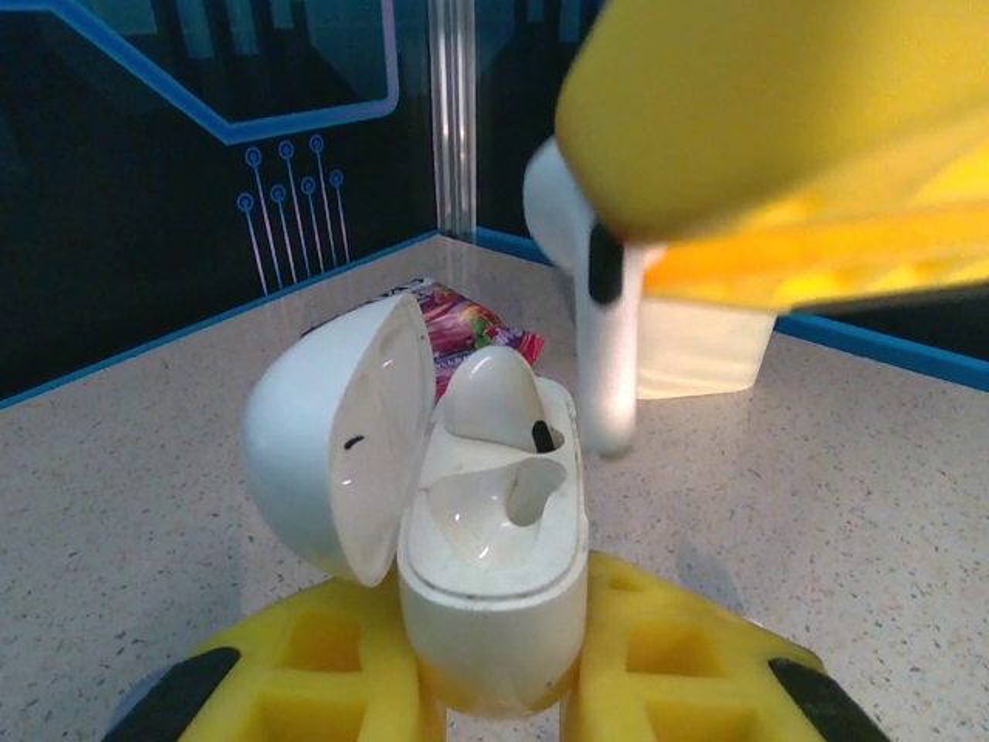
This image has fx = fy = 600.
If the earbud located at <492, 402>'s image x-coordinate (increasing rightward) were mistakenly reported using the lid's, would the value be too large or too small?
Too small.

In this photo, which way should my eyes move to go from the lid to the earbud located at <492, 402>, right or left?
Right.

